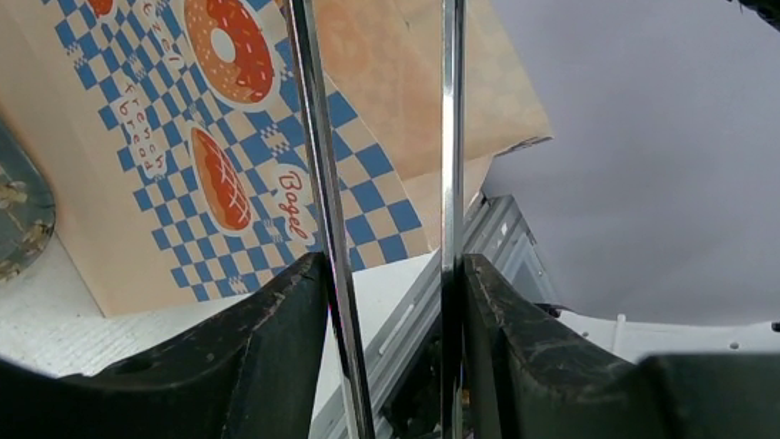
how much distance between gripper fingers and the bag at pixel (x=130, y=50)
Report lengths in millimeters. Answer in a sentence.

The distance from the fingertips to the bag at pixel (x=130, y=50) is 193 mm.

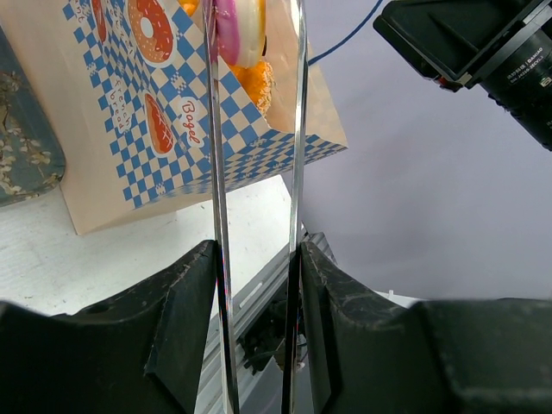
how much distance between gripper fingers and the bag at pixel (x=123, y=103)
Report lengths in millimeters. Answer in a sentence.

The distance from the fingertips to the bag at pixel (x=123, y=103) is 237 mm.

